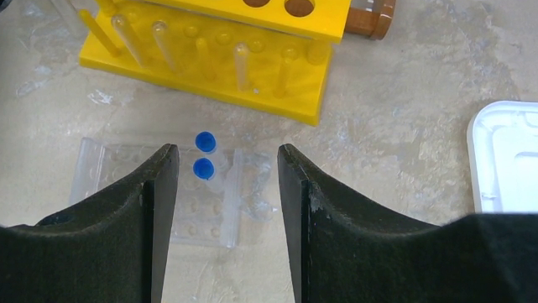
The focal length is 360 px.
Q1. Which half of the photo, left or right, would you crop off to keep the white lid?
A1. Left

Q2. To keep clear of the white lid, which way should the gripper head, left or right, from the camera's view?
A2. Left

